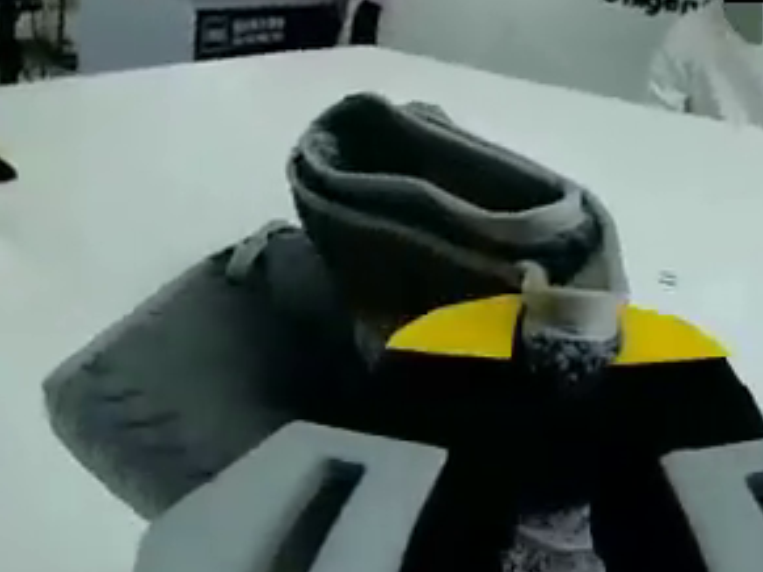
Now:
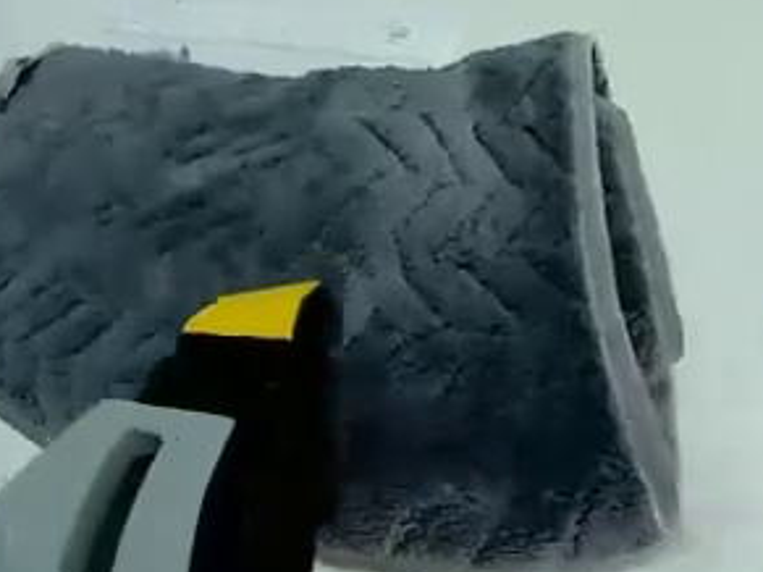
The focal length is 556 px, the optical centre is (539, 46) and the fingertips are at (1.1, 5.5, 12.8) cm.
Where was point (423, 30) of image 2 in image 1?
[685, 278]
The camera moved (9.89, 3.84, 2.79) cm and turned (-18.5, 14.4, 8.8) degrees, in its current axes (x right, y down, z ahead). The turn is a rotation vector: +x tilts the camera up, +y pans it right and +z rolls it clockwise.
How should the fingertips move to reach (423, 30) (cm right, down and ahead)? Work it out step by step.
In image 1: (685, 278)
Lens distortion: too large to triangulate
Depth by eye ≈ 37.3 cm
Right of the camera = (x - centre x) * depth / focal length = (423 - 539) * 37.3 / 556 = -7.8 cm
Down from the camera = (y - centre y) * depth / focal length = (30 - 46) * 37.3 / 556 = -1.1 cm
Offset = (right, down, depth) - fingertips = (-7.8, -1.1, 37.3) - (1.1, 5.5, 12.8) = (-8.9, -6.6, 24.5) cm
Between the fingers? no
